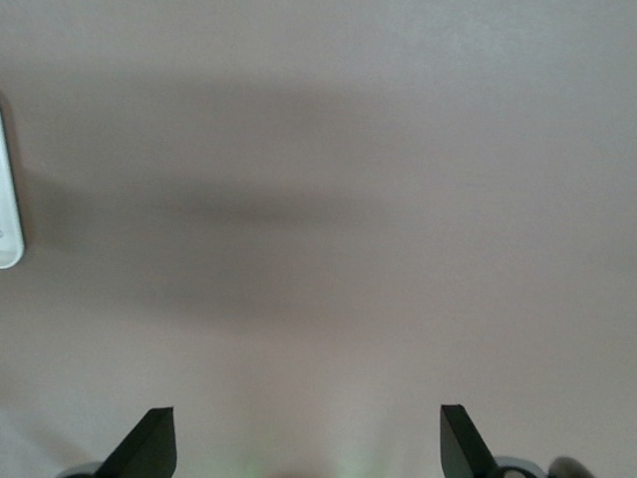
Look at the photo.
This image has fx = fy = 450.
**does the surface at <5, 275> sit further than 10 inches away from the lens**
yes

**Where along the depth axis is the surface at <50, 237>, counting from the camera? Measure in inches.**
21.5 inches

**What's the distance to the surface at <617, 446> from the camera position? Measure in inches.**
22.1 inches

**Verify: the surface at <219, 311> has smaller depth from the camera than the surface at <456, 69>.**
no

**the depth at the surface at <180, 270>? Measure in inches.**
21.3 inches

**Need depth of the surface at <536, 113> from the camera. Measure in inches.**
16.9 inches

